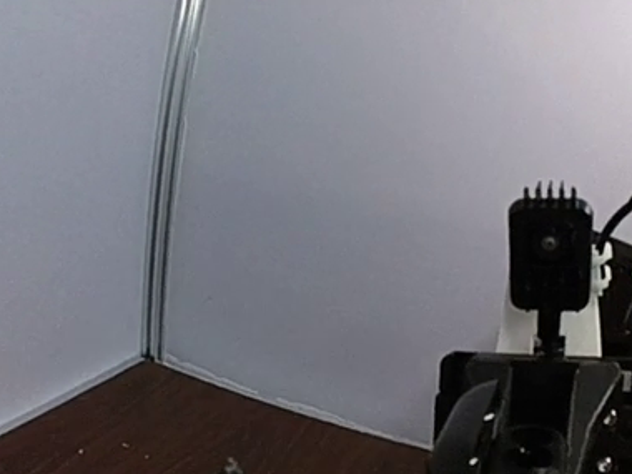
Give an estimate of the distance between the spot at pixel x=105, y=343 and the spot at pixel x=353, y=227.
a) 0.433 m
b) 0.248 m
a)
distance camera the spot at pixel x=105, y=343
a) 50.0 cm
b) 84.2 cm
b)
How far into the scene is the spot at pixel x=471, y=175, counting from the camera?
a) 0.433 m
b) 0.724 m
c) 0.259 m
b)
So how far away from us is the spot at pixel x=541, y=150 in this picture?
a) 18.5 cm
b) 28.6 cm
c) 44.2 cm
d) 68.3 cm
d)
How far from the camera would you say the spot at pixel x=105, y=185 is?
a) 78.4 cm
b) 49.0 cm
a)
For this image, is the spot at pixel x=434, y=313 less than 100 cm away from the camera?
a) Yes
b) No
a)
